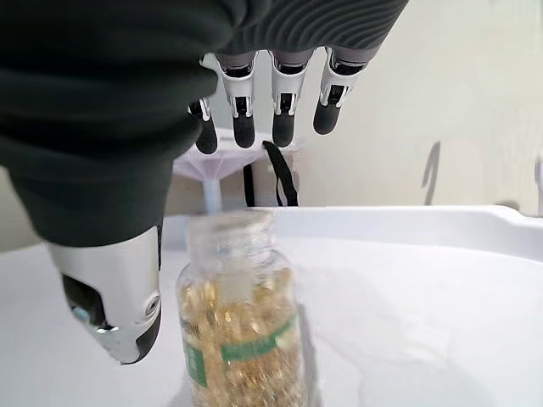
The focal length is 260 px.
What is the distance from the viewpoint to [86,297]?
61 millimetres

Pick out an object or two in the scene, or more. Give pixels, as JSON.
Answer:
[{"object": "bottle", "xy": [241, 339]}]

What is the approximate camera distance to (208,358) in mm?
109
